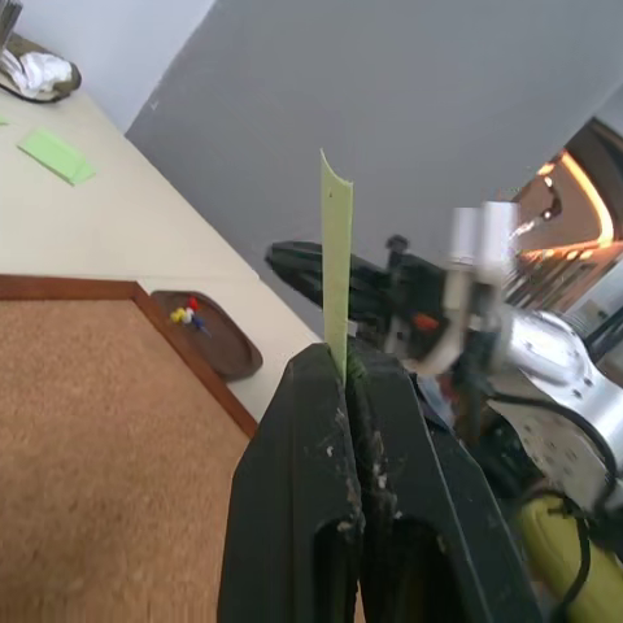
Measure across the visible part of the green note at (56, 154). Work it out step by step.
Actual span ≈ 6.9 cm
Opposite edges: (28, 135), (89, 177)
Apparent span = √((89 - 28)² + (177 - 135)²) = 74 px
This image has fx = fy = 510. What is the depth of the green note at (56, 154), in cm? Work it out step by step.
Distance = focal length × actual span / apparent span = 510 × 6.9 / 74 = 47.6 cm
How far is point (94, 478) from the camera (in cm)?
21.2
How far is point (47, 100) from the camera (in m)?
0.595
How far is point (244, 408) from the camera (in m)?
0.335
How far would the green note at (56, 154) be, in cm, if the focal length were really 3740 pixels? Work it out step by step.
Distance = focal length × actual span / apparent span = 3740 × 6.9 / 74 = 348.7 cm
